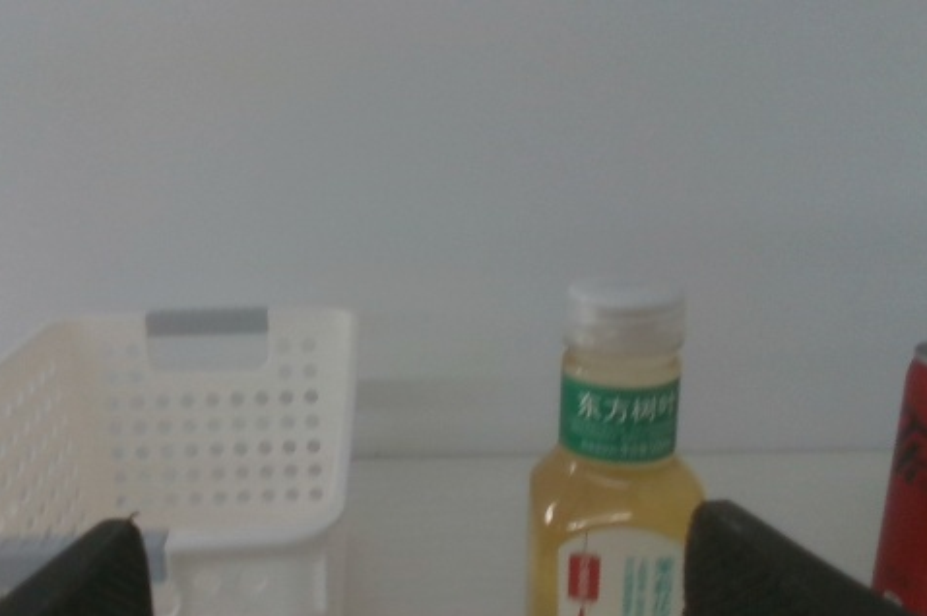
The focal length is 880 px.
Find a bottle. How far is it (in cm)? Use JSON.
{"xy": [615, 487], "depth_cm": 30.5}
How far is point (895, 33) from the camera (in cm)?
55.3
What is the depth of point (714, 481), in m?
0.617
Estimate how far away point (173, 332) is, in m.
0.510
